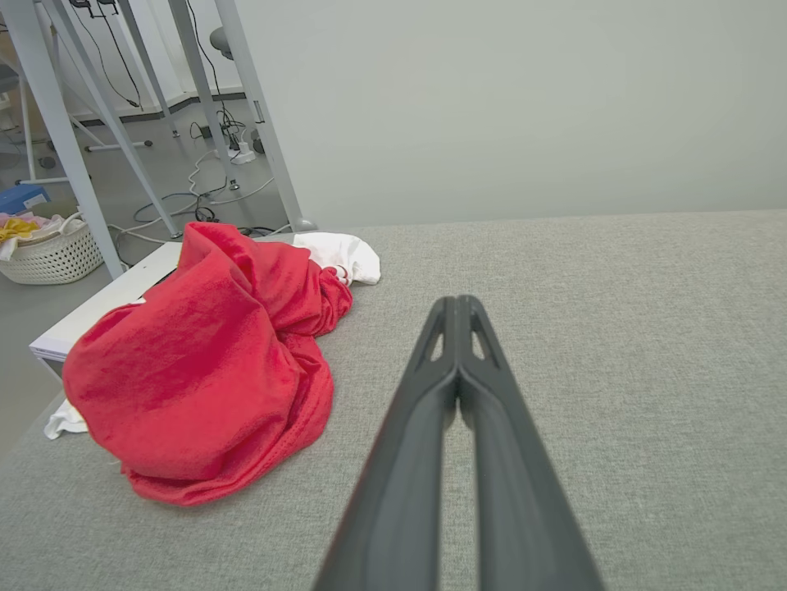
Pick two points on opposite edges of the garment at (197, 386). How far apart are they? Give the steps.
Real span ≈ 16.5 cm
Opposite edges: (158, 500), (249, 238)
Apparent span = sqrt((249 - 158)^2 + (500 - 238)^2) = 277 px
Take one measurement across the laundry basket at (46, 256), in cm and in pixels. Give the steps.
Real span ≈ 14.0 cm
Opposite edges: (37, 238), (60, 284)
Apparent span = sqrt((60 - 37)^2 + (284 - 238)^2) = 51 px
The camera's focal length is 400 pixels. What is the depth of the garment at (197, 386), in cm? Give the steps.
Distance from the camera = focal length * real span / apparent span = 400 * 16.5 / 277 = 23.8 cm
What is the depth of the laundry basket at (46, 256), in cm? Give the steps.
Distance from the camera = focal length * real span / apparent span = 400 * 14.0 / 51 = 109.8 cm
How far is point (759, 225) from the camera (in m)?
0.414
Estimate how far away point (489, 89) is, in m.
0.591
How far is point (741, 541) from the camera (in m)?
0.187
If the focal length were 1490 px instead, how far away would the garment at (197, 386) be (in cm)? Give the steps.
Distance from the camera = focal length * real span / apparent span = 1490 * 16.5 / 277 = 88.8 cm
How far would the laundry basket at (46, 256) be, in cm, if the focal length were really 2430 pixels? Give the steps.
Distance from the camera = focal length * real span / apparent span = 2430 * 14.0 / 51 = 667.1 cm
